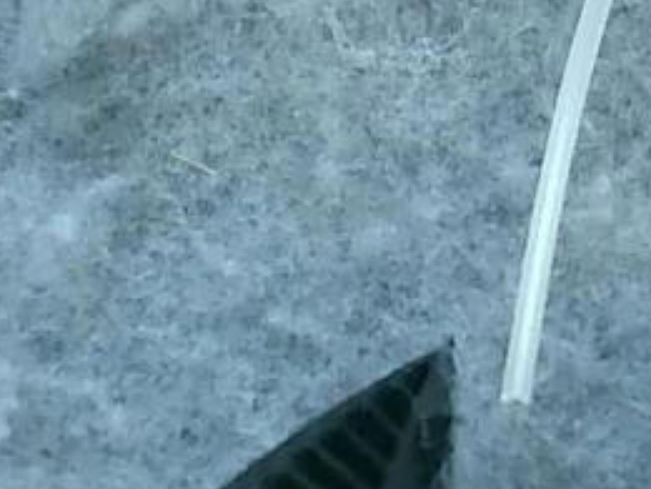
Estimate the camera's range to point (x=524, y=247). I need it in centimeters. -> 15.9 centimeters
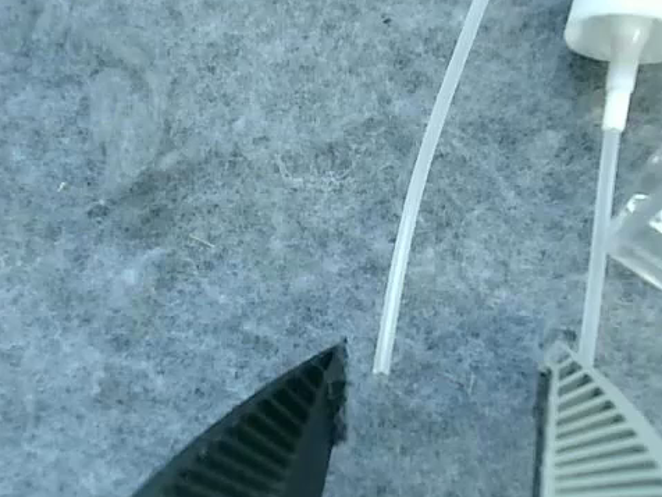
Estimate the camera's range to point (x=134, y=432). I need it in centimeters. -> 16.7 centimeters
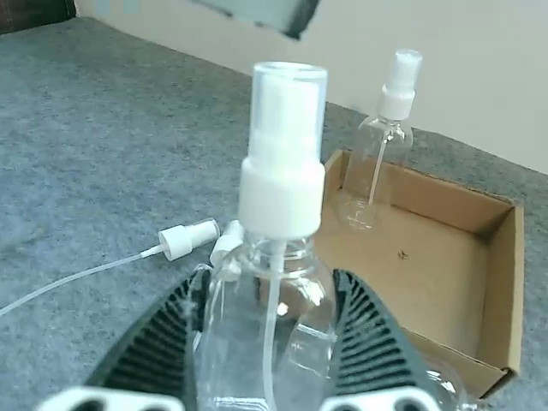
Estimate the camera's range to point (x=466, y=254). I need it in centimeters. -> 31.7 centimeters
